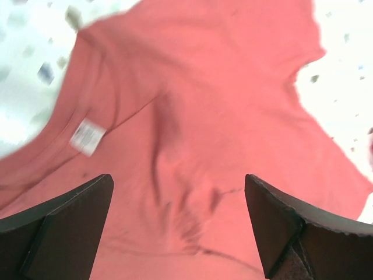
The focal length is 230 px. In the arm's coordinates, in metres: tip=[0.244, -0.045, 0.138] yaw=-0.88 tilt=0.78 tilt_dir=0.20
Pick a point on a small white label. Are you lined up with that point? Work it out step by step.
Small white label: pixel (87, 137)
Spot straight below the gripper: (135, 145)
Offset right in the picture ≈ -0.050 m
Offset up in the picture ≈ 0.014 m
Picture right, in the arm's axes = (cos(yaw), sin(yaw)) = (cos(-0.88), sin(-0.88)) = (0.637, -0.771)
Picture up, in the arm's axes = (-sin(yaw), cos(yaw)) = (0.771, 0.637)
Move = offset right × picture right + offset up × picture up = -0.050 × (0.637, -0.771) + 0.014 × (0.771, 0.637) = (-0.021, 0.047) m
Target = tip + move = (0.244, -0.045) + (-0.021, 0.047) = (0.223, 0.002) m
Length of the move = √((-0.021)² + 0.047²) = 0.051 m
Lined up (within 0.02 m)? 0.051 ≥ 0.02, so no
